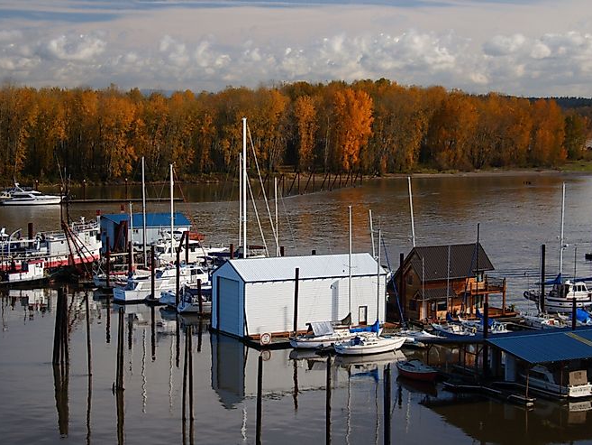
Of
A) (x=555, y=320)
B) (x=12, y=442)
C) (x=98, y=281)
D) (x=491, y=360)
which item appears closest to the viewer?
(x=12, y=442)

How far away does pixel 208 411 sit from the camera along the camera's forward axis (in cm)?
2695

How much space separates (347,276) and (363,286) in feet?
2.56

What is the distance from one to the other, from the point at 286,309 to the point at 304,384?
17.2ft

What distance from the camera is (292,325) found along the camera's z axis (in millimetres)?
34411

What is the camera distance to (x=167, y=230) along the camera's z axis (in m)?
53.8

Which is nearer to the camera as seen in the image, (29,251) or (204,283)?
(204,283)

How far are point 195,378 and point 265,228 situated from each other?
38231 millimetres

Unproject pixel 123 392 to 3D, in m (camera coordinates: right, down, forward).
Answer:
(-4.96, 4.88, 28.12)

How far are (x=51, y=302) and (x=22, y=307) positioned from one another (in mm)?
1442

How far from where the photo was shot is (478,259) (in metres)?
37.1

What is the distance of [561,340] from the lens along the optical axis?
2837 centimetres

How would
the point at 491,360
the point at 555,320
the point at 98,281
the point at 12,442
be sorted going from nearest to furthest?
the point at 12,442
the point at 491,360
the point at 555,320
the point at 98,281

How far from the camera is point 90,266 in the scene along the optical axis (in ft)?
160

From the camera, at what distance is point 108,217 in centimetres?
5597

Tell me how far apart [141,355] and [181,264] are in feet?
46.2

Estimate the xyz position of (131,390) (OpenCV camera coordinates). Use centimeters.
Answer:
(-480, 488, 2842)

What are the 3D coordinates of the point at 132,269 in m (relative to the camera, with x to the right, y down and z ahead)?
(-7.71, 2.21, 46.13)

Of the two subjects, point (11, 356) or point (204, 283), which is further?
point (204, 283)

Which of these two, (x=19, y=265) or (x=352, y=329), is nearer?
(x=352, y=329)

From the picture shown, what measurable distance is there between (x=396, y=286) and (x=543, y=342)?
31.6ft

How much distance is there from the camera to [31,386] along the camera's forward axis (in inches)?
1140

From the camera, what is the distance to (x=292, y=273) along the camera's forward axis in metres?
34.5
